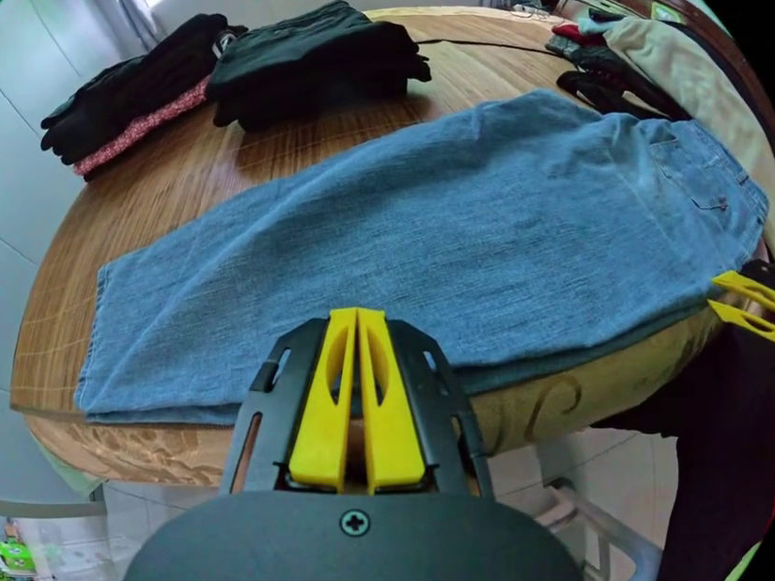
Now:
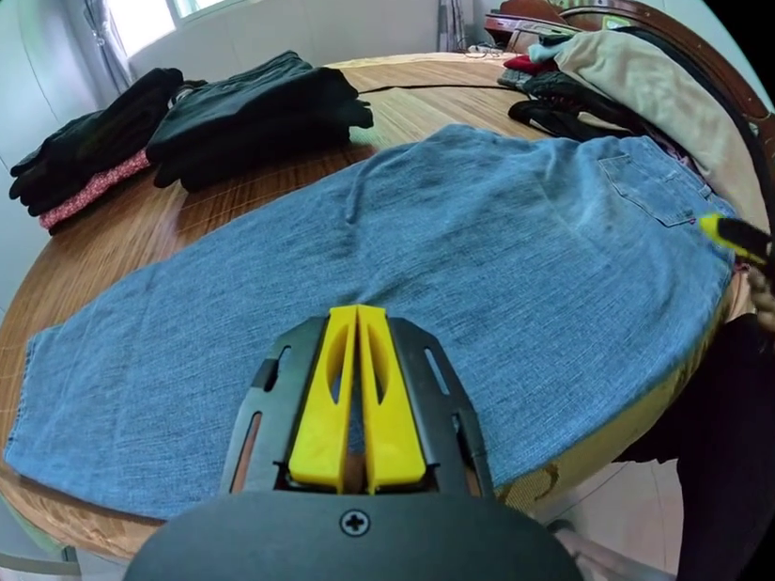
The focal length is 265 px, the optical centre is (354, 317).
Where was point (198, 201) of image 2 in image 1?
[258, 140]
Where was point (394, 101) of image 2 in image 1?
[444, 55]
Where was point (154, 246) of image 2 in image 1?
[216, 181]
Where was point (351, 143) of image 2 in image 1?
[409, 94]
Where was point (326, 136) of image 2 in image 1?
[385, 87]
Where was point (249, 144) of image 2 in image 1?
[311, 88]
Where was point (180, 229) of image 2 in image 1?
[243, 166]
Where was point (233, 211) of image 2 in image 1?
[298, 152]
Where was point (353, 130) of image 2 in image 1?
[411, 82]
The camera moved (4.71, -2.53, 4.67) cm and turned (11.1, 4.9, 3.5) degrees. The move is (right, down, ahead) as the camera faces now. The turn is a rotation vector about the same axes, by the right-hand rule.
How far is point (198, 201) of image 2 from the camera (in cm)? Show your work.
Match in image 1: (258, 140)
Lens distortion: too large to triangulate
Estimated depth: about 41.4 cm
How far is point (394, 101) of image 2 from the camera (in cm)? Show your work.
Match in image 1: (444, 55)
Lens distortion: too large to triangulate
Estimated depth: about 56.3 cm
